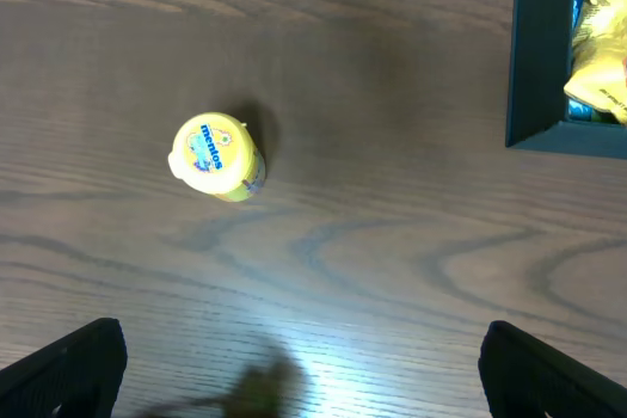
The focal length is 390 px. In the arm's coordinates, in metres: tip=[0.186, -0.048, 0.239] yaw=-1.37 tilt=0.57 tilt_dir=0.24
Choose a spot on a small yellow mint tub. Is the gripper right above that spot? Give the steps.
Small yellow mint tub: at (217, 158)
Going straight down, the gripper lands at: (304, 273)
Offset right in the image ≈ -0.058 m
Offset up in the image ≈ 0.081 m
Image right, in the arm's axes = (cos(yaw), sin(yaw)) = (cos(-1.37), sin(-1.37)) = (0.199, -0.980)
Image up, in the arm's axes = (-sin(yaw), cos(yaw)) = (0.980, 0.199)
Move = offset right × image right + offset up × image up = -0.058 × (0.199, -0.980) + 0.081 × (0.980, 0.199) = (0.068, 0.073) m
Goal = tip + move = (0.186, -0.048) + (0.068, 0.073) = (0.254, 0.025) m
Distance to move = √(0.068² + 0.073²) = 0.100 m
Lined up (within 0.02 m)? 0.100 ≥ 0.02, so no
